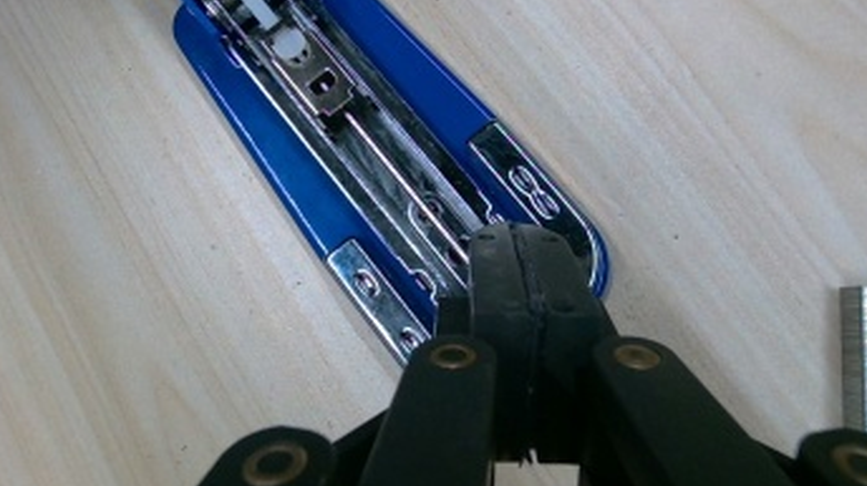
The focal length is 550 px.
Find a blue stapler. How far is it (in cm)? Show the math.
Location: (396, 167)
Endpoints: (273, 183), (436, 60)
Size in pixels = sqrt((436 - 273)**2 + (183 - 60)**2) = 204 px
True size ~ 5.2 cm
Distance = focal length * true size / size in pixels = 550 * 5.2 / 204 = 14.0 cm
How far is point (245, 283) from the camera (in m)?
0.15
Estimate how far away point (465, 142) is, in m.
0.13
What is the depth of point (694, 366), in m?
0.13
